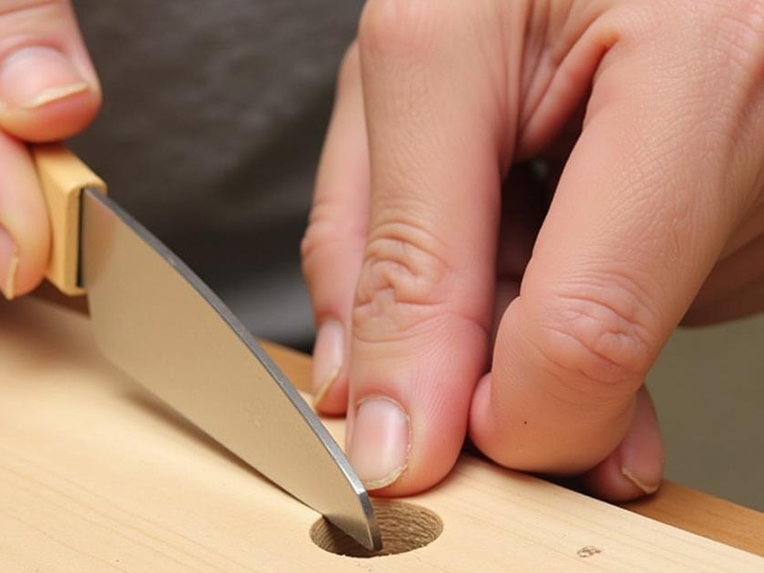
Input: So how far away from us is the wooden handle at (x=64, y=209) in this picture?
[A] 17 inches
[B] 11 inches
Output: B
